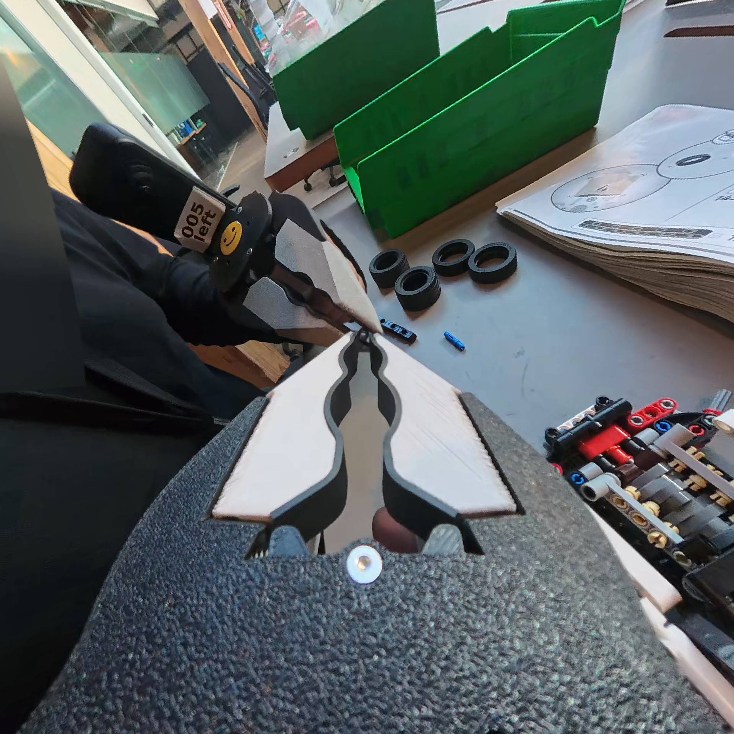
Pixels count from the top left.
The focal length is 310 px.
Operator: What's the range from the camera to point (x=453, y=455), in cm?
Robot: Approx. 7.6 cm.
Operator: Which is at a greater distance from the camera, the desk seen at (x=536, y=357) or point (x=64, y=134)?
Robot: Point (x=64, y=134).
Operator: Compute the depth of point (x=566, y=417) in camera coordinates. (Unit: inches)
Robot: Approx. 7.7 in.
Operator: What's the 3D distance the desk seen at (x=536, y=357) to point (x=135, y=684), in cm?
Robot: Approx. 24.8 cm.
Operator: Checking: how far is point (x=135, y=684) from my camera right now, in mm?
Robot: Approx. 39 mm.
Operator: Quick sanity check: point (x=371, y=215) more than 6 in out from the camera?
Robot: Yes.
